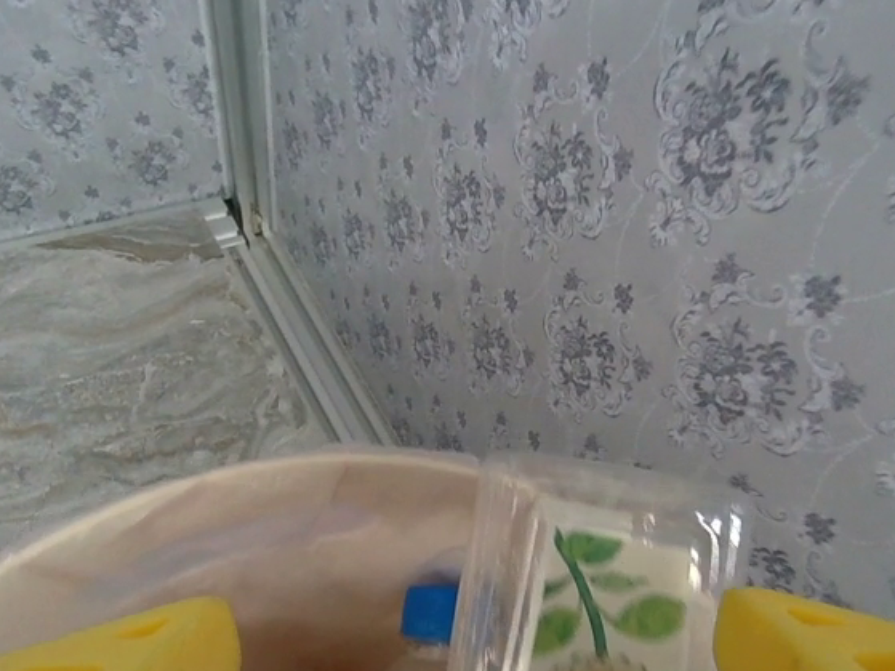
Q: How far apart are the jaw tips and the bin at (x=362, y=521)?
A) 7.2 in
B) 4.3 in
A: B)
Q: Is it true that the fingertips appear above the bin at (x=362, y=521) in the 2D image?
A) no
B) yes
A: A)
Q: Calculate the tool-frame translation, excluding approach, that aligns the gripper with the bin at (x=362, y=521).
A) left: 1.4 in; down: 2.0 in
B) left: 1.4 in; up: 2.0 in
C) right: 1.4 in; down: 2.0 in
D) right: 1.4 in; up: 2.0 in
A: A)
